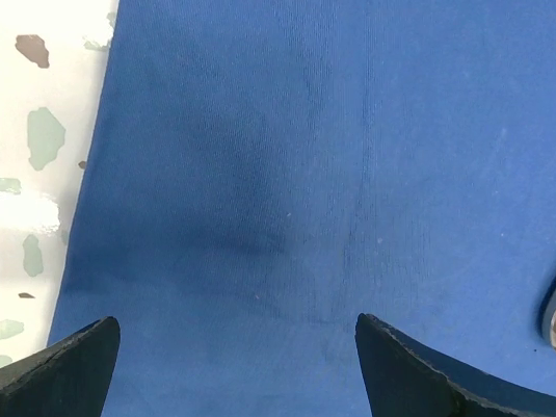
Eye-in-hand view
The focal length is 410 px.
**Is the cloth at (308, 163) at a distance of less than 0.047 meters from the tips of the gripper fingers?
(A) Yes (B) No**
(B) No

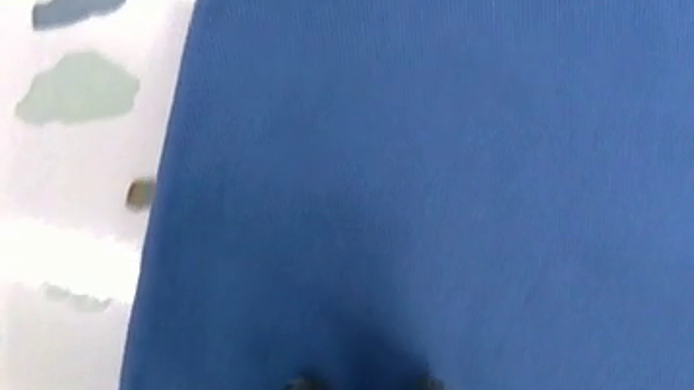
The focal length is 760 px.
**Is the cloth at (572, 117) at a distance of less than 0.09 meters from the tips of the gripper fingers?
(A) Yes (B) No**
(A) Yes

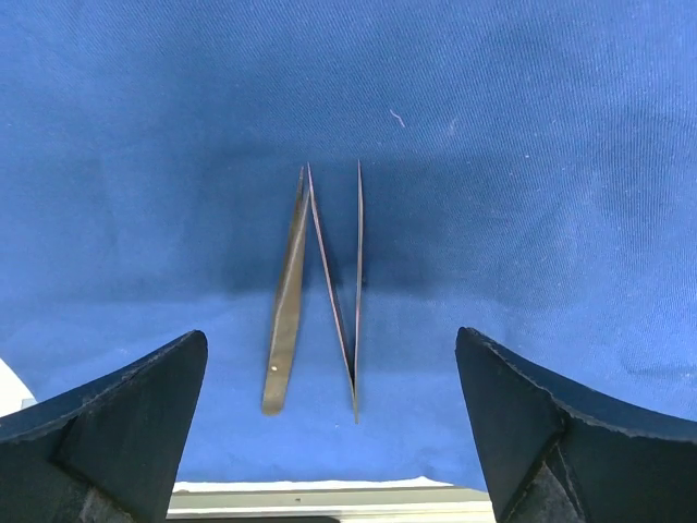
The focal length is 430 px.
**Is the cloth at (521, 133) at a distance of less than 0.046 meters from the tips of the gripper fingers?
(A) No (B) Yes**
(A) No

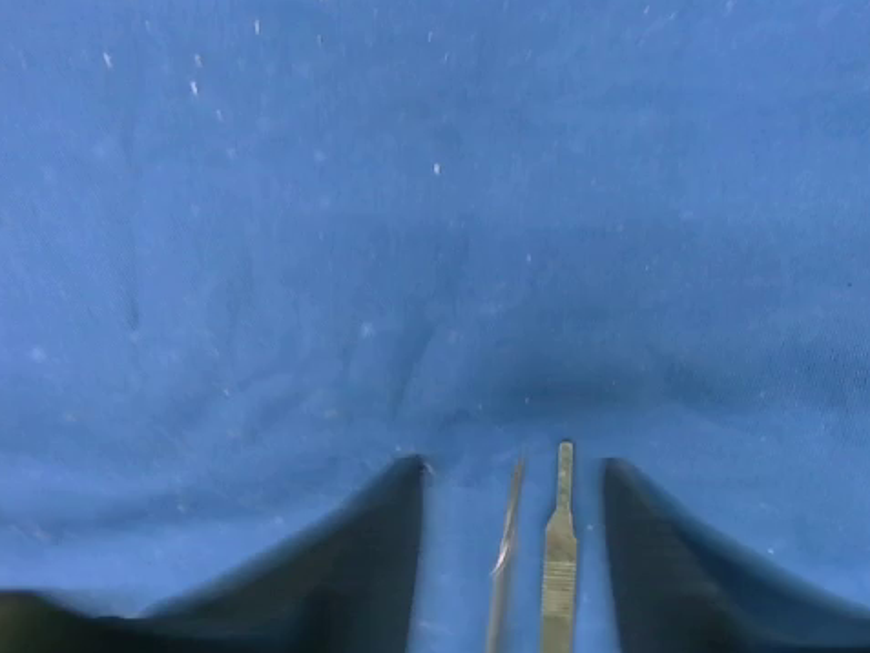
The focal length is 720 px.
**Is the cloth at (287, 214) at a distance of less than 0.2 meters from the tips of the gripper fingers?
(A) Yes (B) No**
(A) Yes

